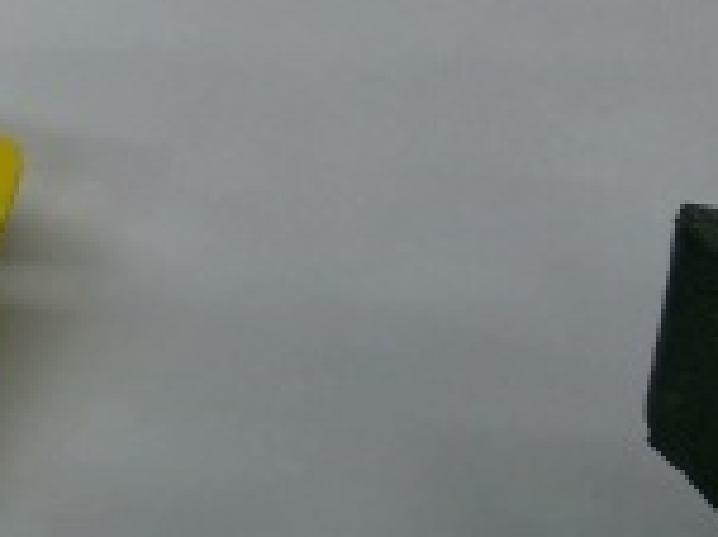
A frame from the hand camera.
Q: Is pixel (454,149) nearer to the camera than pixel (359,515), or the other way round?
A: pixel (359,515)
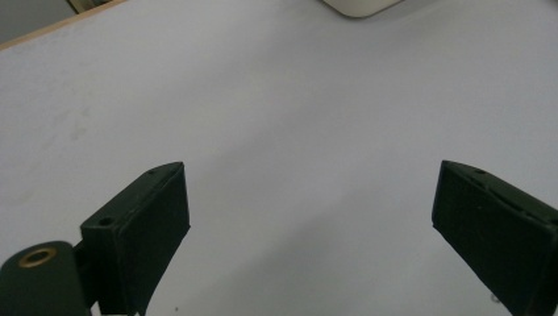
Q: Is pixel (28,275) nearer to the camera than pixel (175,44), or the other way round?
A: pixel (28,275)
